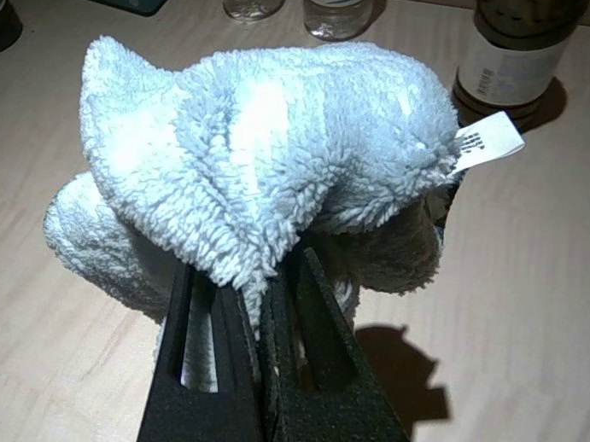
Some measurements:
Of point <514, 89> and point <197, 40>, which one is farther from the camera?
point <197, 40>
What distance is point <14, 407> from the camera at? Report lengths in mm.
366 millimeters
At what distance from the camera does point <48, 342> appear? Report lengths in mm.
391 millimeters
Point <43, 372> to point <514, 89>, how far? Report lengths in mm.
395 millimeters
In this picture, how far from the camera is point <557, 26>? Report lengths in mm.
386 millimeters
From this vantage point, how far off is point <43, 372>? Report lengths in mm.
379 millimeters
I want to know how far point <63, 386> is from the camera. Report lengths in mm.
373 millimeters
